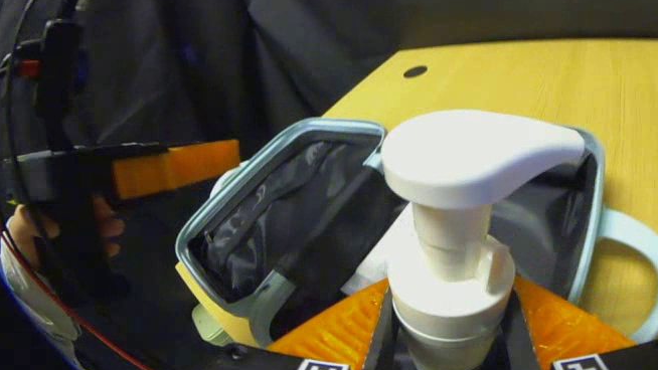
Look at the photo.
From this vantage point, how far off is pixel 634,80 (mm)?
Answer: About 294 millimeters
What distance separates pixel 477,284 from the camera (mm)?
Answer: About 96 millimeters
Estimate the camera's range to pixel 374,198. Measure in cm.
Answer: About 33.2 centimeters
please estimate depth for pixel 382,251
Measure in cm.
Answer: About 32.3 centimeters
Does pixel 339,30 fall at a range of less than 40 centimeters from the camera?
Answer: Nope
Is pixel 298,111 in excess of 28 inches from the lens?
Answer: Yep
